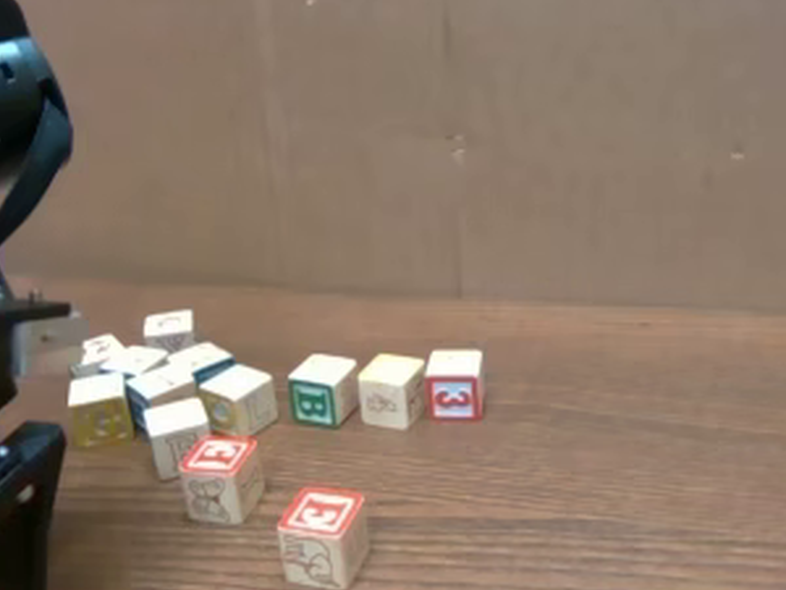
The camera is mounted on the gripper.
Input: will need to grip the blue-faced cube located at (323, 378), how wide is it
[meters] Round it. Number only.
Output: 0.04
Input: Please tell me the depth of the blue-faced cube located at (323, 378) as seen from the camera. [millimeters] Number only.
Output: 483
